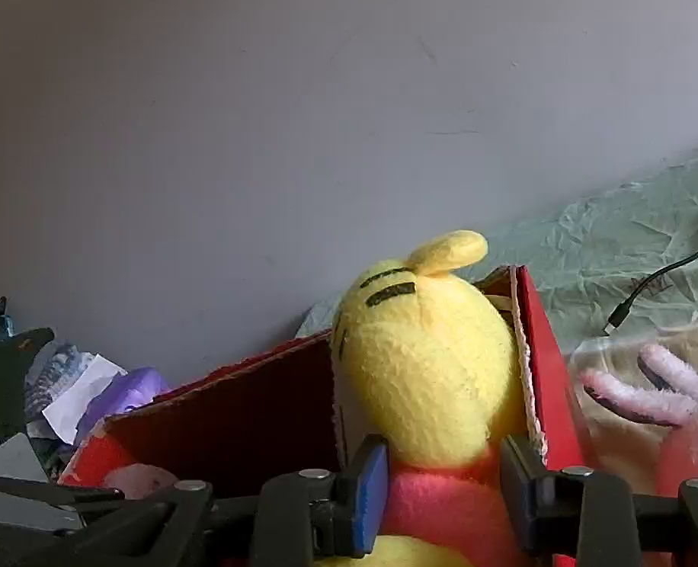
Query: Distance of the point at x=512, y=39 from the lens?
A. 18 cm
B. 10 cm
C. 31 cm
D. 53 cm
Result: D
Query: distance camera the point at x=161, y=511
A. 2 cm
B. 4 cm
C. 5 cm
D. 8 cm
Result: D
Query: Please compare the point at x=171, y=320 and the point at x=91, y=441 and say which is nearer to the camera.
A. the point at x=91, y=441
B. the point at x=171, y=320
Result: A
